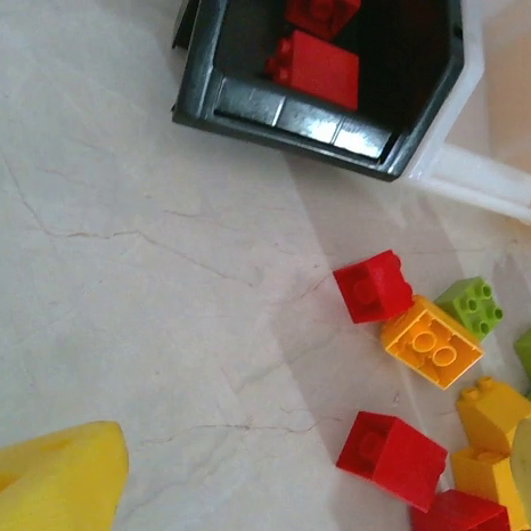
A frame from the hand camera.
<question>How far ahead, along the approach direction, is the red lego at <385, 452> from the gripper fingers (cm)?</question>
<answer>about 8.3 cm</answer>
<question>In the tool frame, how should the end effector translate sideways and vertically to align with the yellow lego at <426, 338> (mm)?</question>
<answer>right by 60 mm, down by 65 mm</answer>
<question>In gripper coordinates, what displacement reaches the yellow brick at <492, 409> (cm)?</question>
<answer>right by 10.4 cm, down by 11.3 cm, forward by 13.1 cm</answer>
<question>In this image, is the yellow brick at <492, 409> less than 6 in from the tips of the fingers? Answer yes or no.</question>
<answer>no</answer>
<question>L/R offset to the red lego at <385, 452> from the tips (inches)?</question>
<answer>right by 1.3 in</answer>
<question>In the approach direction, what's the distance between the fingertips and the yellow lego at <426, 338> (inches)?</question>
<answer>about 5.3 in</answer>
